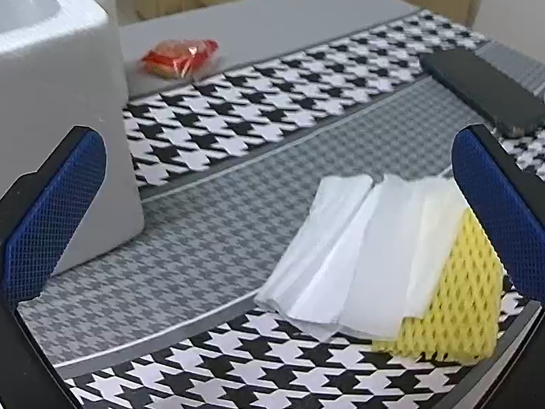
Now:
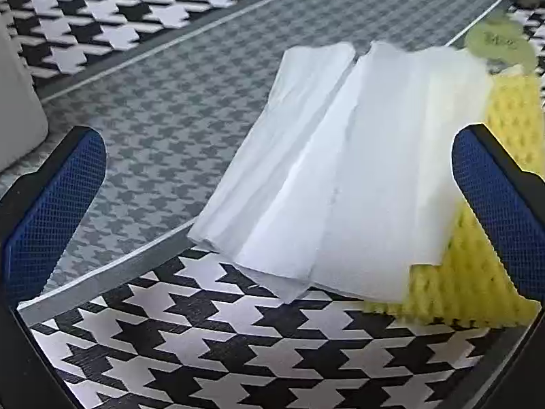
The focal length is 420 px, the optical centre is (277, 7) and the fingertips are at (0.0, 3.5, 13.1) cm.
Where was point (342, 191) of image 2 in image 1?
[361, 270]
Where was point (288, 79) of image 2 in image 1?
[324, 197]
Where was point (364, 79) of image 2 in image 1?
[378, 199]
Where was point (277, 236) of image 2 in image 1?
[316, 299]
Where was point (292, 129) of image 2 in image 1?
[328, 231]
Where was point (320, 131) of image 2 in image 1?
[347, 232]
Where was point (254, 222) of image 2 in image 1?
[301, 291]
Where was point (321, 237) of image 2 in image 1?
[345, 300]
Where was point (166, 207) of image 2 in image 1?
[236, 282]
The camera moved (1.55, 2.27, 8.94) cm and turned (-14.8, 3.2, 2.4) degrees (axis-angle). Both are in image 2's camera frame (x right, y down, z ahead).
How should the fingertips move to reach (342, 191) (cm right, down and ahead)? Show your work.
In image 1: (361, 270)
Lens distortion: too large to triangulate
Depth ≈ 14.0 cm
Right of the camera ≈ 2.4 cm
Down from the camera ≈ 6.6 cm
From the fingertips = (right, down, depth) - fingertips = (2.4, 6.6, 14.0) - (0.0, 3.5, 13.1) = (2.4, 3.1, 0.9) cm
If I closed now, would that point be between the fingertips? no
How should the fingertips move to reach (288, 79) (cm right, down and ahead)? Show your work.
In image 1: (324, 197)
Lens distortion: too large to triangulate
Depth ≈ 20.8 cm
Right of the camera = (x - centre x) · depth / focal length = (288 - 277) · 20.8 / 420 = 0.5 cm
Down from the camera = (y - centre y) · depth / focal length = (79 - 7) · 20.8 / 420 = 3.6 cm
From the fingertips = (right, down, depth) - fingertips = (0.5, 3.6, 20.8) - (0.0, 3.5, 13.1) = (0.5, 0.1, 7.7) cm
If I closed now, would that point be between the fingertips? no
